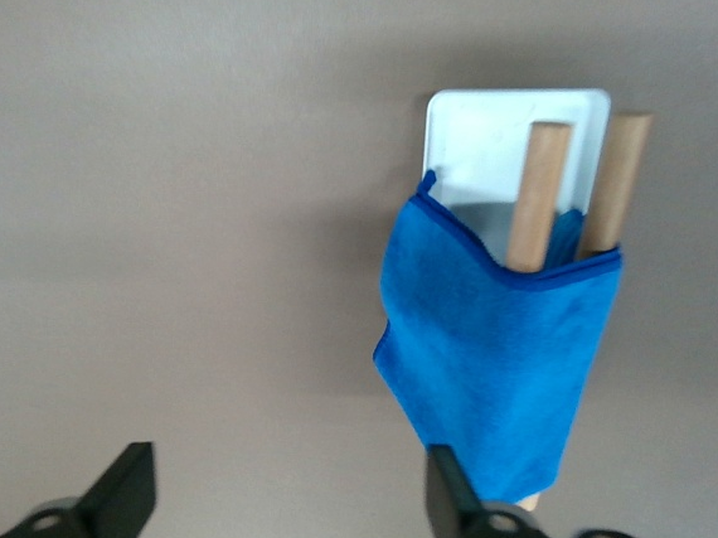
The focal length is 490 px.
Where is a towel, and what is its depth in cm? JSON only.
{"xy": [486, 349], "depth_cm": 23.4}
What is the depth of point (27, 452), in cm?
48.5
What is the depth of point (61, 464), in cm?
48.6
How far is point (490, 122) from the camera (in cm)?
30.3
